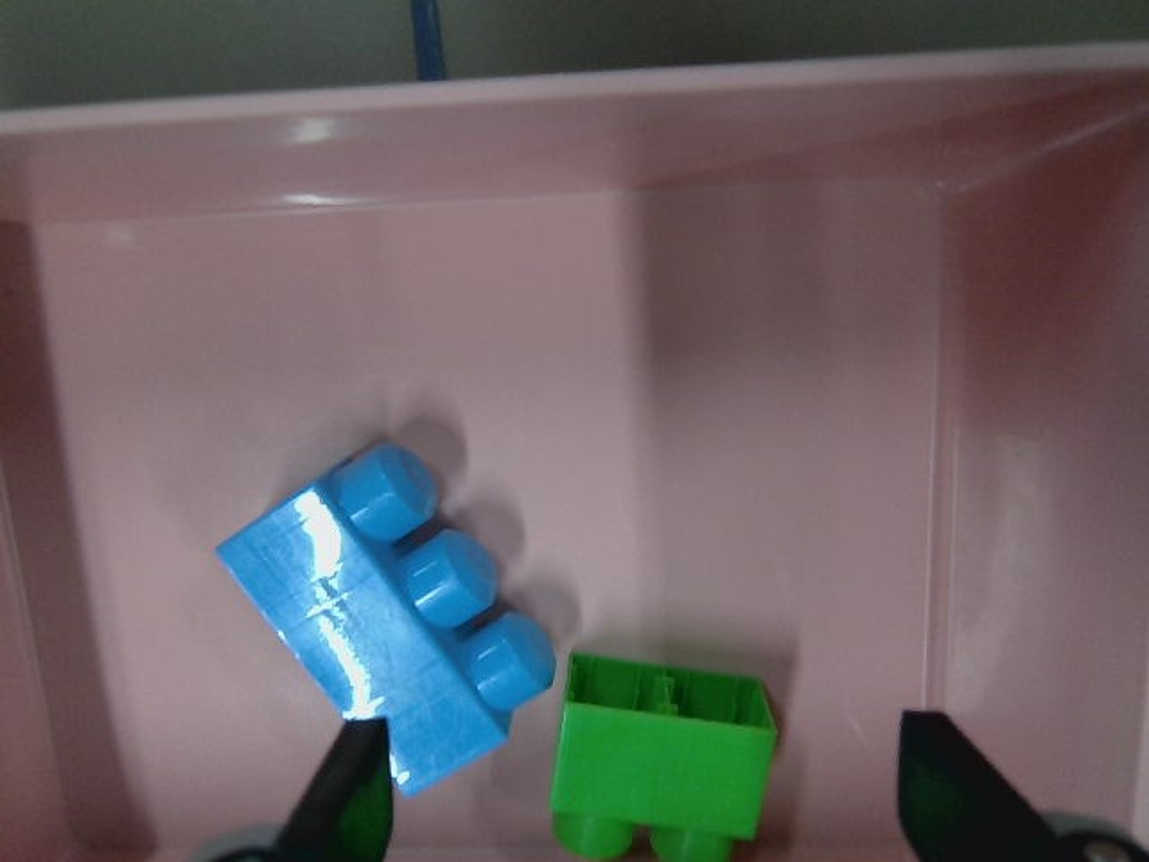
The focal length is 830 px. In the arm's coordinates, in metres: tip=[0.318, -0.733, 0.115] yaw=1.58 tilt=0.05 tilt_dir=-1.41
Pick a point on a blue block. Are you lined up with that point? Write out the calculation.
Blue block: at (377, 609)
Going straight down, the gripper lands at: (632, 567)
Offset right in the picture ≈ -0.075 m
Offset up in the picture ≈ -0.002 m
Picture right, in the arm's axes = (cos(yaw), sin(yaw)) = (cos(1.58), sin(1.58)) = (-0.009, 1.000)
Picture up, in the arm's axes = (-sin(yaw), cos(yaw)) = (-1.000, -0.009)
Move = offset right * picture right + offset up * picture up = -0.075 * (-0.009, 1.000) + (-0.002) * (-1.000, -0.009) = (0.003, -0.075) m
Target = tip + move = (0.318, -0.733) + (0.003, -0.075) = (0.321, -0.808) m
Distance to move = sqrt(0.003^2 + (-0.075)^2) = 0.075 m
Lined up (within 0.02 m)? 0.075 >= 0.02, so no
